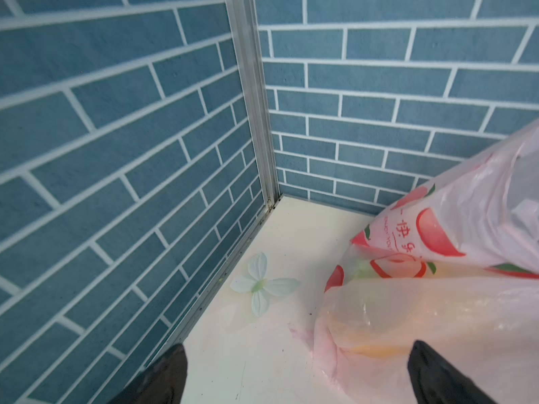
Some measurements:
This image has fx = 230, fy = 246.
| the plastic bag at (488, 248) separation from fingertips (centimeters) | 21.2 |
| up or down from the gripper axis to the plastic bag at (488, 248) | down |
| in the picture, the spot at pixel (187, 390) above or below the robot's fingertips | below |
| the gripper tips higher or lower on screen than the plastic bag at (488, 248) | lower |
